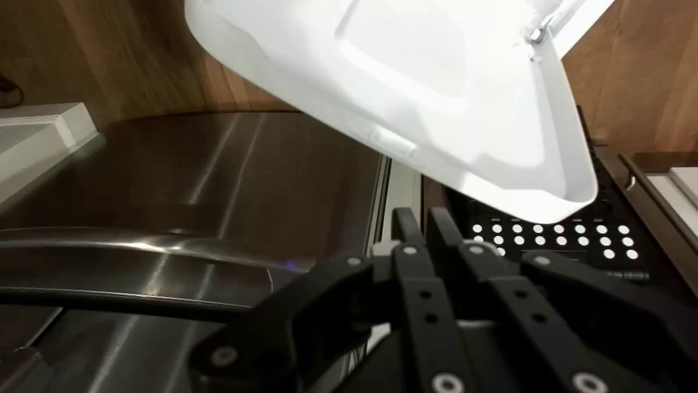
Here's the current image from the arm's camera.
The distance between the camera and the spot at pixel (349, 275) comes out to 113 mm.
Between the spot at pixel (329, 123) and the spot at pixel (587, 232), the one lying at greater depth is the spot at pixel (587, 232).
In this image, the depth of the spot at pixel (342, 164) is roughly 873 mm.
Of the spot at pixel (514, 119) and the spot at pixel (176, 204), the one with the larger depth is the spot at pixel (176, 204).
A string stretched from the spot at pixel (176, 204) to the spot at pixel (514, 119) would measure 704 mm.
